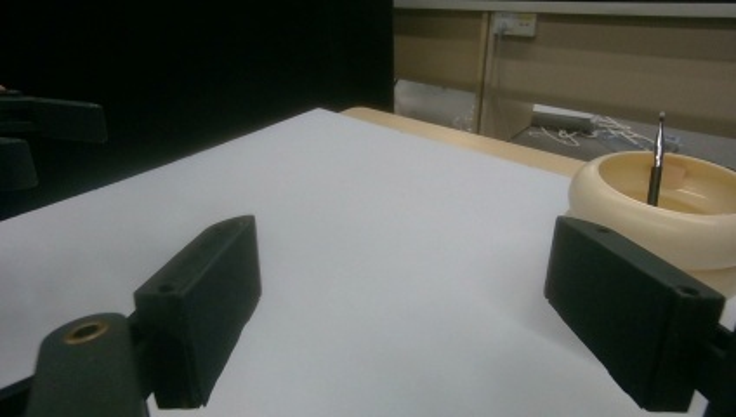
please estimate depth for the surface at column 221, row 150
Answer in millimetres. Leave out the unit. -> 554
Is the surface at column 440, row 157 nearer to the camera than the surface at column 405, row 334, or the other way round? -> surface at column 405, row 334
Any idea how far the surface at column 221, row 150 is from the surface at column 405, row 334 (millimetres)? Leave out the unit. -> 413
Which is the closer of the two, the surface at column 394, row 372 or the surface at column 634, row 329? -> surface at column 634, row 329
